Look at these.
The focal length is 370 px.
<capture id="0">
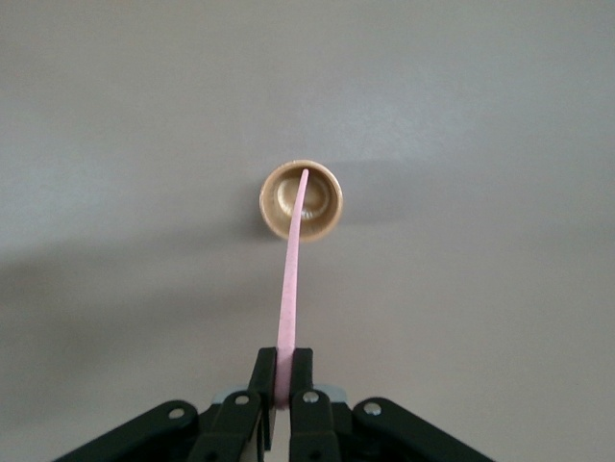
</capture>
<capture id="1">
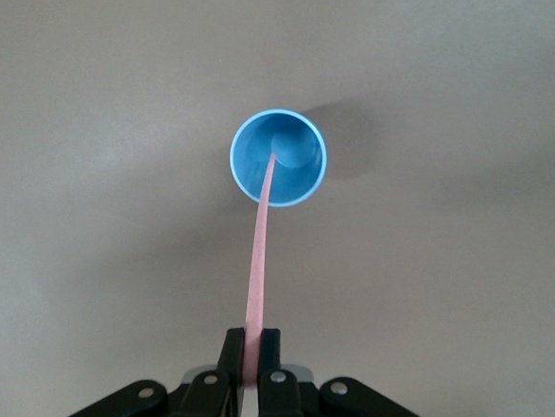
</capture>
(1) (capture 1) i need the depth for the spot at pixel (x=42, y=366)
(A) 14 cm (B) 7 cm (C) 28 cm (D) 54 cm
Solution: D
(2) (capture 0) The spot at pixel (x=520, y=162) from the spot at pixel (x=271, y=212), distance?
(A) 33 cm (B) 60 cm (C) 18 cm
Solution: A
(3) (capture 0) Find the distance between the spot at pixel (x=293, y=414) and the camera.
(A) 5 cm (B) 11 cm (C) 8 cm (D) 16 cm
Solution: B
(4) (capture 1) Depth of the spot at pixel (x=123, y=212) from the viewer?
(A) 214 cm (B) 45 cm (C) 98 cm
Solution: B
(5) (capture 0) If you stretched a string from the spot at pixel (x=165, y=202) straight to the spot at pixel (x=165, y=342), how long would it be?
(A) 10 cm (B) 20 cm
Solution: B
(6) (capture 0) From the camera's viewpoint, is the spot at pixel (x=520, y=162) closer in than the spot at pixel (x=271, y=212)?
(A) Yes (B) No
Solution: B
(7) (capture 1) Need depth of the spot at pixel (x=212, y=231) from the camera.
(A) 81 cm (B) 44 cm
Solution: B
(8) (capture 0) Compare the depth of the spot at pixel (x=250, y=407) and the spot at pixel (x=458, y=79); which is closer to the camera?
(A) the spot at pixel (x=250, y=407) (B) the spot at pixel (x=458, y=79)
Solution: A
